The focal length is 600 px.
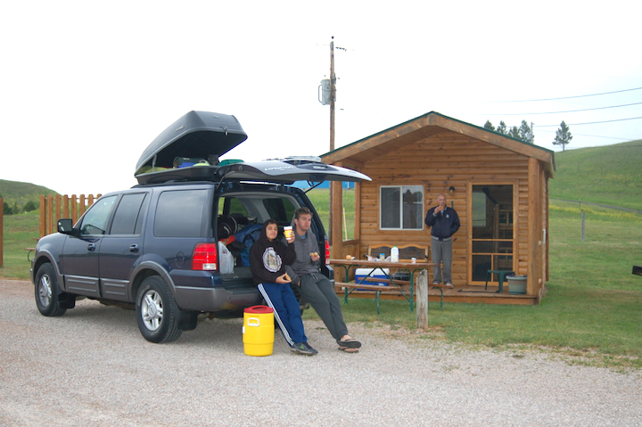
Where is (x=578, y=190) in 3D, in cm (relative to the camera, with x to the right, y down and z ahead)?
(3130, -282, 7312)

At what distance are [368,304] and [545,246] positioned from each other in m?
5.47

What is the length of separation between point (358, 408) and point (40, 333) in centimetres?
480

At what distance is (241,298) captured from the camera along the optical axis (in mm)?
6555

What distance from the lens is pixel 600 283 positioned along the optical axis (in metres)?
14.6

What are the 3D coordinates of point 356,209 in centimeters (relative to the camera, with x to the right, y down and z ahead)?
(76, -8, 1296)

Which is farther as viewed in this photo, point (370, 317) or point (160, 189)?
point (370, 317)

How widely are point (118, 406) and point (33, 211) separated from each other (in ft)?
132

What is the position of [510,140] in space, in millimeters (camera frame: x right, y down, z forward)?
(3244, -1252, 10289)

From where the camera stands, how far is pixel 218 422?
4.29 meters

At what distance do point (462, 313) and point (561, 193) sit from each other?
65.9m

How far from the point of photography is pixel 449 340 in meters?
7.37

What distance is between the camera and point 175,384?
5270 mm

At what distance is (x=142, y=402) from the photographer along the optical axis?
187 inches

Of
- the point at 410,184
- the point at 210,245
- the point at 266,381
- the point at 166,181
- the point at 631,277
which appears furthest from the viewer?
the point at 631,277

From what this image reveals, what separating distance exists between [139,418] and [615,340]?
219 inches

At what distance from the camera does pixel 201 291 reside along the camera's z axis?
641 centimetres

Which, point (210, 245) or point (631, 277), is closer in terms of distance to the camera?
point (210, 245)

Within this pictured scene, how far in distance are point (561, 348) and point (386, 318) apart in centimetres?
267

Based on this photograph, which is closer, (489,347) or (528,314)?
(489,347)

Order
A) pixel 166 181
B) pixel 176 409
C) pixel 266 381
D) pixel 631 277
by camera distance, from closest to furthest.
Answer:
pixel 176 409
pixel 266 381
pixel 166 181
pixel 631 277

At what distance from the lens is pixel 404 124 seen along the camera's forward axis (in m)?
10.9

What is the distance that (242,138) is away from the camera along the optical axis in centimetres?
891
